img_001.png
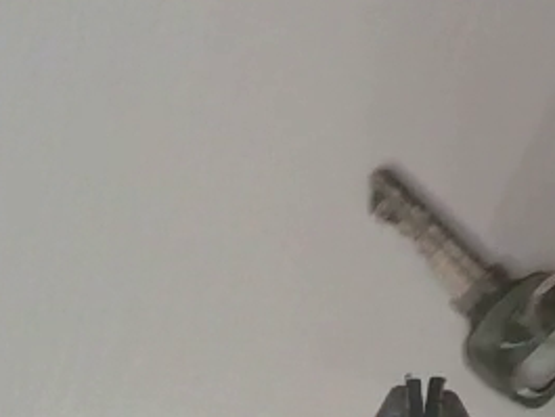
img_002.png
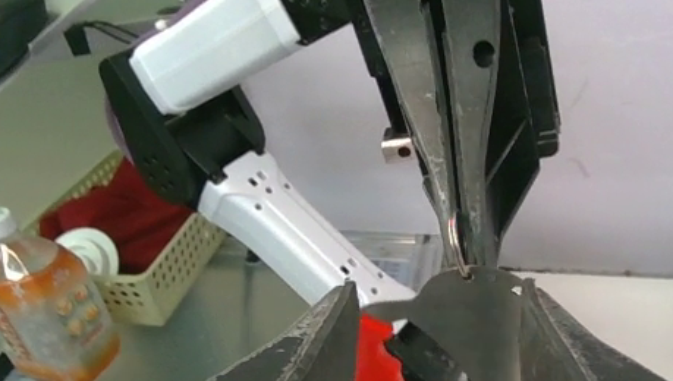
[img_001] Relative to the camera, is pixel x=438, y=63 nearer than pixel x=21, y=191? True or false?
True.
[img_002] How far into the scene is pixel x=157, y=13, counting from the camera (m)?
0.753
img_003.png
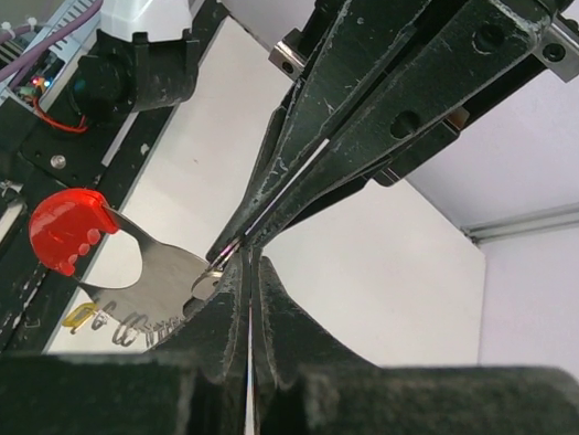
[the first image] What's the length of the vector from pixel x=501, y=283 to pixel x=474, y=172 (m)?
0.021
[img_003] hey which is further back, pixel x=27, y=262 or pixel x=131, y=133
pixel x=131, y=133
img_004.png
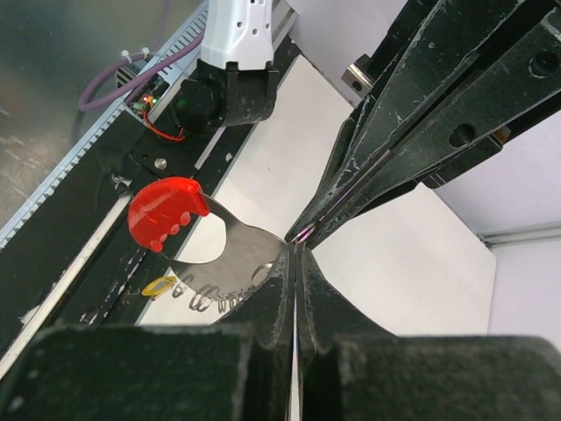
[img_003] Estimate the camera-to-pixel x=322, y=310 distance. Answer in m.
0.664
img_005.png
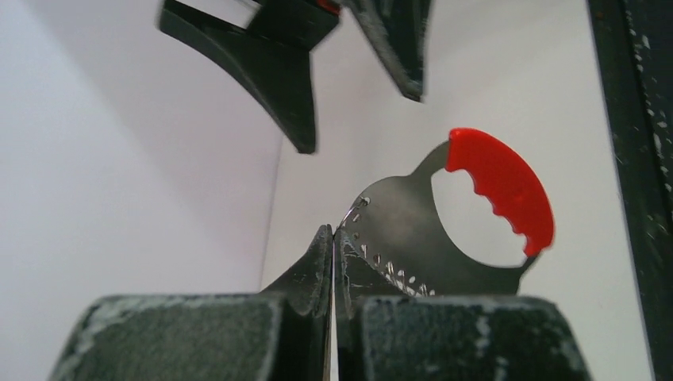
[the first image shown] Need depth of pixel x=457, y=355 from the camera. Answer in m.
0.169
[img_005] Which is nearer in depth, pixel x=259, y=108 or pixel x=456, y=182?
pixel x=456, y=182
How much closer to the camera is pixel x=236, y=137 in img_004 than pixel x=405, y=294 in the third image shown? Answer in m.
0.239
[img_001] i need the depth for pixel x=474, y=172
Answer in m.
0.167
